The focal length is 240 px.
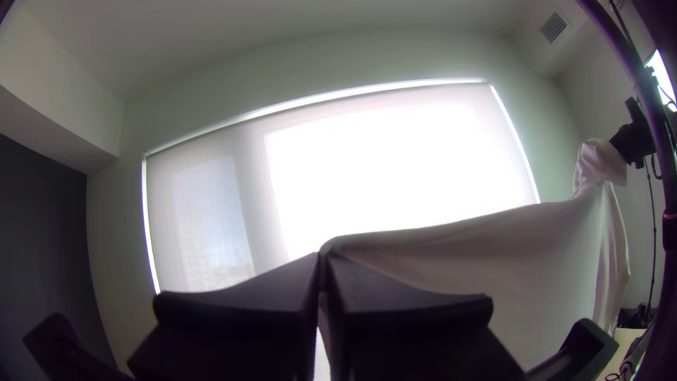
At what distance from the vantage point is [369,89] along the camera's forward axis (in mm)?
1017

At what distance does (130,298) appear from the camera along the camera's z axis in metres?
0.877

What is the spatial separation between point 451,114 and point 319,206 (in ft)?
2.511

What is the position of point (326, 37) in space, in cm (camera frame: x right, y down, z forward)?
(2.5, -82.6, 107.9)

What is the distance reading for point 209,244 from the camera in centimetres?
94.0

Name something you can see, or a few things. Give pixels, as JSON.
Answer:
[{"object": "shirt", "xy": [465, 255]}]

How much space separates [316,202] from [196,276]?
2.024 ft

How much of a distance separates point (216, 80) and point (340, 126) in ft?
2.246

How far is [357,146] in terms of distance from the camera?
984 millimetres

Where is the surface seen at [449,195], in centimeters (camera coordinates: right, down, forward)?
(54.4, -0.1, 93.4)

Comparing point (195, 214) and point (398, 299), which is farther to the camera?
point (195, 214)

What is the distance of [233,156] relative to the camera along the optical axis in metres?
1.000

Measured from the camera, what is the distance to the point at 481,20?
100.4cm

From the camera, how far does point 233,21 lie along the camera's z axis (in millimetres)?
872

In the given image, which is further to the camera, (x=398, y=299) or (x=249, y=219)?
(x=249, y=219)

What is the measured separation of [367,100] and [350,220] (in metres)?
0.537

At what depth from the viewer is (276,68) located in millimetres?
1048
